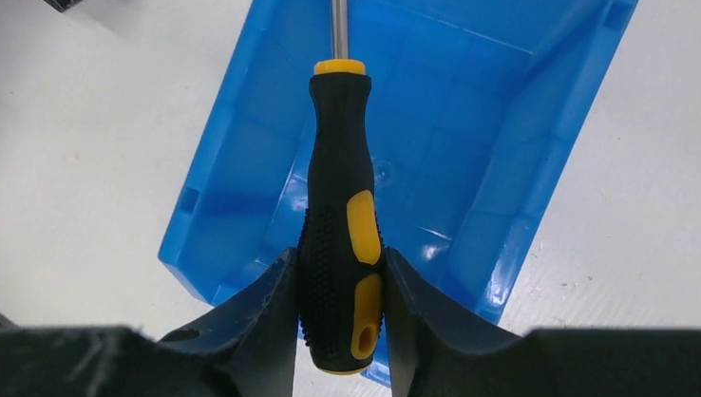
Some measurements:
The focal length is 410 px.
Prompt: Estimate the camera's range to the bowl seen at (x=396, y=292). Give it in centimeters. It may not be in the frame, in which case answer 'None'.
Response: None

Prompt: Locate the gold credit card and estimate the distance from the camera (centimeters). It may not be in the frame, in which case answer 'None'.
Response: None

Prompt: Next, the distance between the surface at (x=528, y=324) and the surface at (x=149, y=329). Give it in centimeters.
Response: 27.4

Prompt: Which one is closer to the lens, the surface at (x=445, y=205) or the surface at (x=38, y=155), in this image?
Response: surface at (x=445, y=205)

